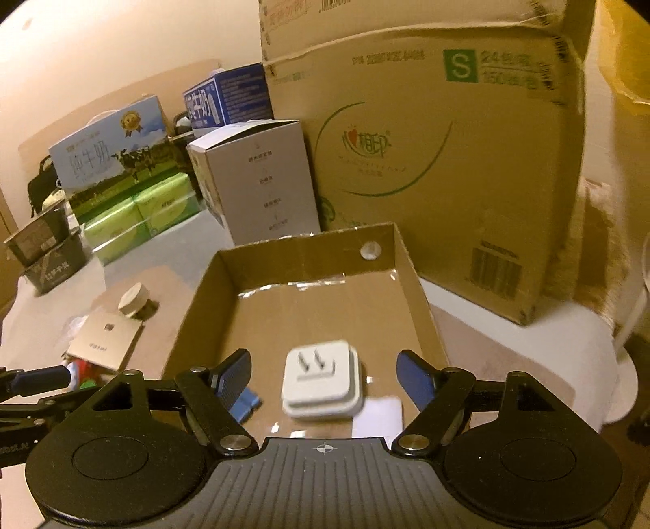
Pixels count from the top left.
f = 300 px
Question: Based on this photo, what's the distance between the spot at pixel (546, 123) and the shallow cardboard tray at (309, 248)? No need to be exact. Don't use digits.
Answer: twenty-seven centimetres

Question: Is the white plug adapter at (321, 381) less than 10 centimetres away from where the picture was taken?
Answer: nope

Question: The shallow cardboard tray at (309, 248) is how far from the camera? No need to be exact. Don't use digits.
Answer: thirty-four centimetres

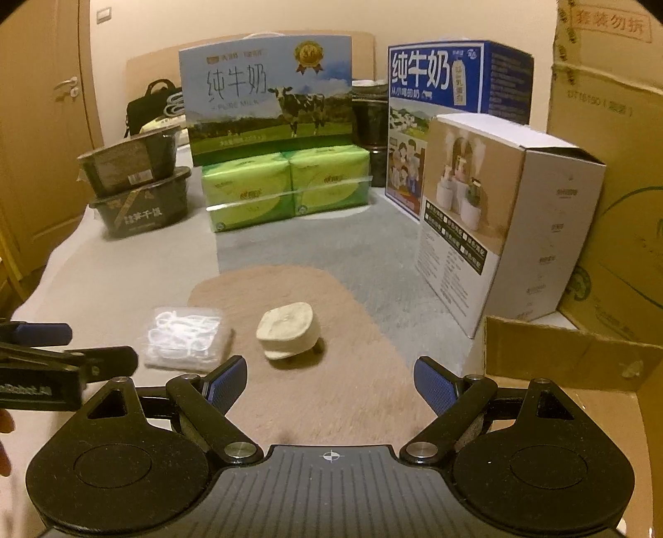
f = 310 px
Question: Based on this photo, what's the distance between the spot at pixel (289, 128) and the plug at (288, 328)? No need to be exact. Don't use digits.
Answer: thirty-five centimetres

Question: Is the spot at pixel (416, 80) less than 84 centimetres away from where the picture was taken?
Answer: yep

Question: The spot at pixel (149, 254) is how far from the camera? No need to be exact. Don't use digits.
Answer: forty-one centimetres

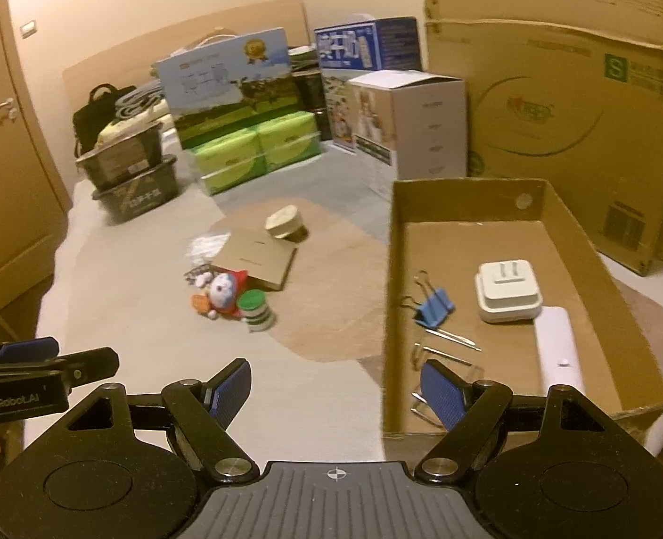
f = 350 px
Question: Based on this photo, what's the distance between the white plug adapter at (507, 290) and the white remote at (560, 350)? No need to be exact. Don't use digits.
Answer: eight centimetres

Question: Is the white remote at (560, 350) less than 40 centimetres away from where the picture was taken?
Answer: yep

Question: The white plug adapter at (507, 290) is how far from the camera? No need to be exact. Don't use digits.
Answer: thirty centimetres

